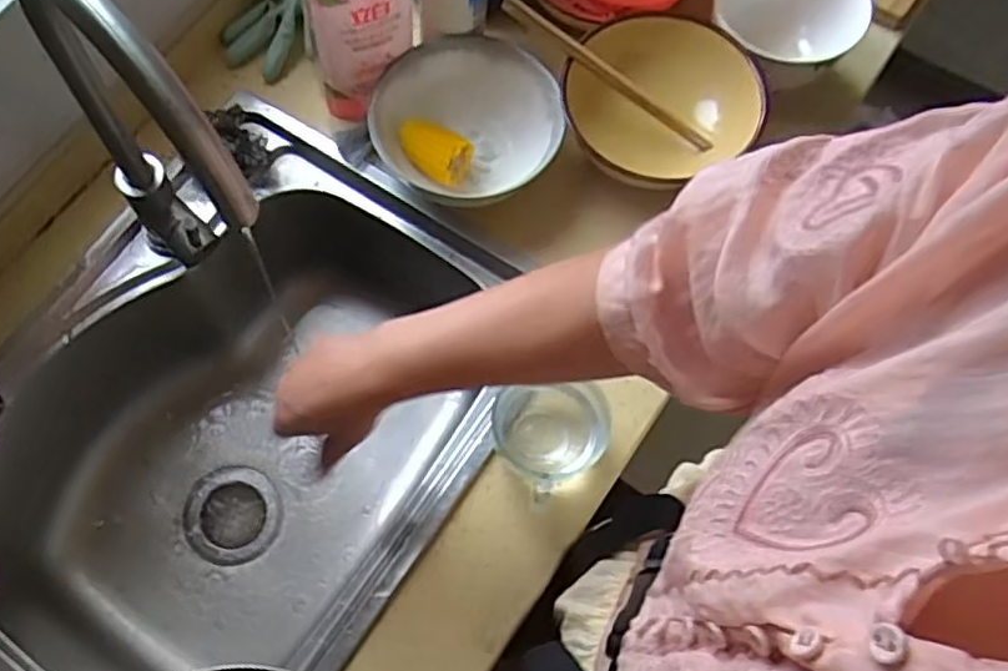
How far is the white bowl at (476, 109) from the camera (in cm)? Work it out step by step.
Edges: (367, 119), (566, 119)
Actual size: about 18.9 cm
Apparent size = 566 - 367 = 199 px
Focal length: about 740 px
Depth = focal length * actual size / apparent size = 740 * 18.9 / 199 = 70.3 cm
